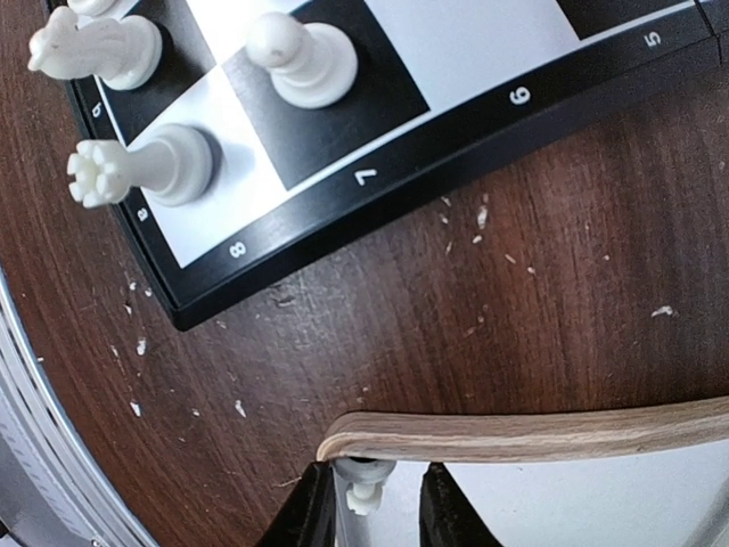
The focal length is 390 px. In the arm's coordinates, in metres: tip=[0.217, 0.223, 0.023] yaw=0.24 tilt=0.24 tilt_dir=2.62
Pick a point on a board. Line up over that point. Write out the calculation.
Board: pixel (461, 90)
Going straight down, the gripper lands at: (377, 475)
Error right in the image ≈ 0.018 m
Error up in the image ≈ 0.090 m
Image right, in the arm's axes = (cos(yaw), sin(yaw)) = (cos(0.24), sin(0.24)) = (0.971, 0.238)
Image up, in the arm's axes = (-sin(yaw), cos(yaw)) = (-0.238, 0.971)
Move = error right × image right + error up × image up = 0.018 × (0.971, 0.238) + 0.090 × (-0.238, 0.971) = (-0.004, 0.092) m
Target = tip + move = (0.217, 0.223) + (-0.004, 0.092) = (0.213, 0.315) m
Length of the move = √((-0.004)² + 0.092²) = 0.092 m
Already lined up (within 0.02 m)? 0.092 ≥ 0.02, so no
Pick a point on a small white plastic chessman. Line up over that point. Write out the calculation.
Small white plastic chessman: pixel (317, 67)
Going straight down, the gripper lands at: (377, 475)
Error right in the image ≈ -0.006 m
Error up in the image ≈ 0.094 m
Image right, in the arm's axes = (cos(yaw), sin(yaw)) = (cos(0.24), sin(0.24)) = (0.971, 0.238)
Image up, in the arm's axes = (-sin(yaw), cos(yaw)) = (-0.238, 0.971)
Move = error right × image right + error up × image up = -0.006 × (0.971, 0.238) + 0.094 × (-0.238, 0.971) = (-0.028, 0.090) m
Target = tip + move = (0.217, 0.223) + (-0.028, 0.090) = (0.189, 0.313) m
Length of the move = √((-0.028)² + 0.090²) = 0.094 m
Already lined up (within 0.02 m)? 0.094 ≥ 0.02, so no
